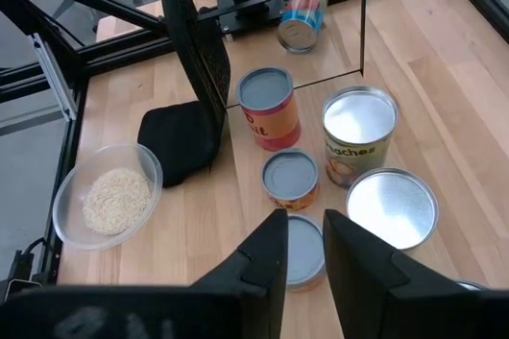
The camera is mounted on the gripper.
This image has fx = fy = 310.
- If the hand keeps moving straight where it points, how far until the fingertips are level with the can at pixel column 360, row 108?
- ~19.9 centimeters
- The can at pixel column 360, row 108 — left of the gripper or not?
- nope
